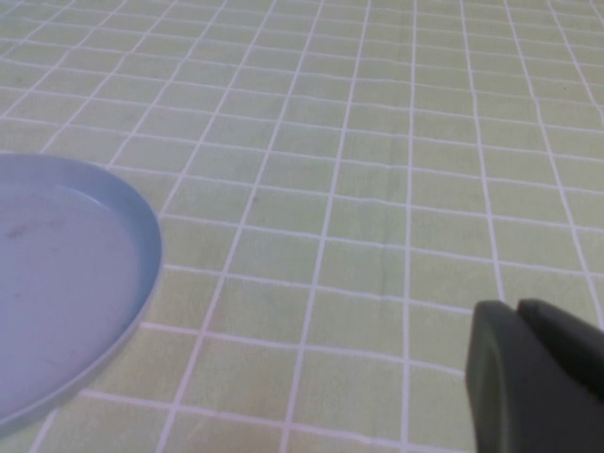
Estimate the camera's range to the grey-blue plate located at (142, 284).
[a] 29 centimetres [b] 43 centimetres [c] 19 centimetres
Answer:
a
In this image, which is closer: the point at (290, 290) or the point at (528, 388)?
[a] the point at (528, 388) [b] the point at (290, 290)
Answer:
a
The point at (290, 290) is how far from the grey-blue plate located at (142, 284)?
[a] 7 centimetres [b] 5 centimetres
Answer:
a
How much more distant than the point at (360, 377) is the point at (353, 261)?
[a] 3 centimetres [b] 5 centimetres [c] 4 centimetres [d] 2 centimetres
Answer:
b
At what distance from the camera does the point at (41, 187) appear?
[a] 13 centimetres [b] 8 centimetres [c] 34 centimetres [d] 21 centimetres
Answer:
c
